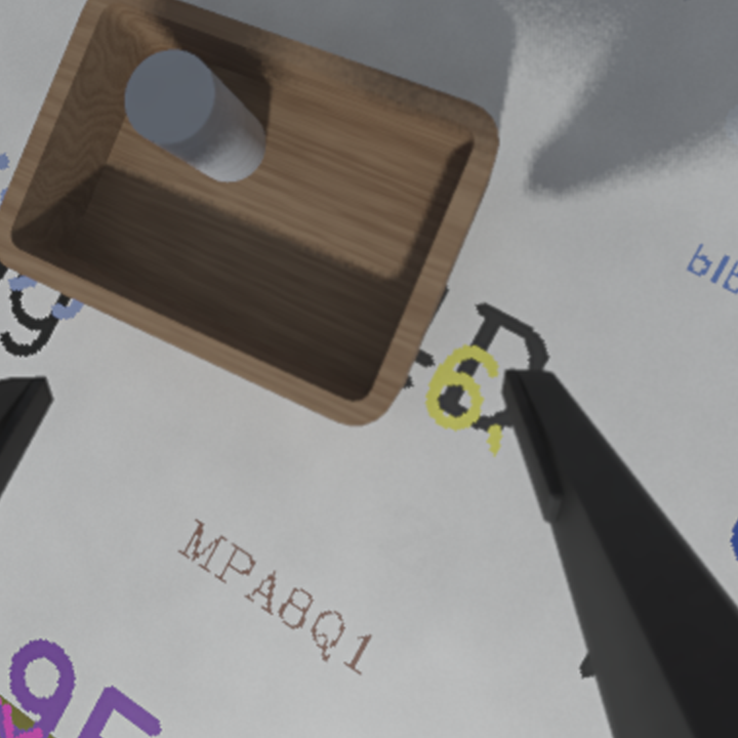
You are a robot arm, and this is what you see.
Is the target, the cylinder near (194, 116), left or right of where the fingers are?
left
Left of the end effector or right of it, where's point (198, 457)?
left
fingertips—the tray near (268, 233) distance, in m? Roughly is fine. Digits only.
0.06
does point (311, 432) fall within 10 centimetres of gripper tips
yes
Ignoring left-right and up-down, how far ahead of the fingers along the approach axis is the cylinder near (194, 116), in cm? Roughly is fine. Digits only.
4
